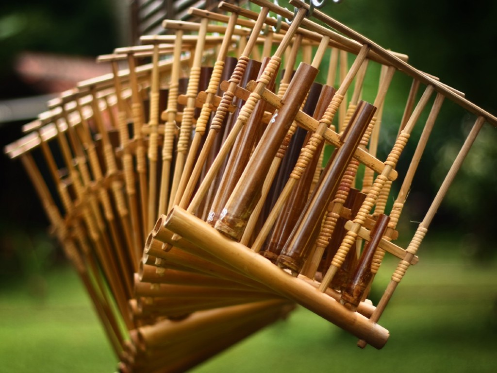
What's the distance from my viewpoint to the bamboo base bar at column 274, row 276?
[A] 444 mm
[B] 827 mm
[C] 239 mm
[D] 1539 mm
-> [B]
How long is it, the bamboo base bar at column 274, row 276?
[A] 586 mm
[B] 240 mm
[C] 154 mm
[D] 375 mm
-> [B]
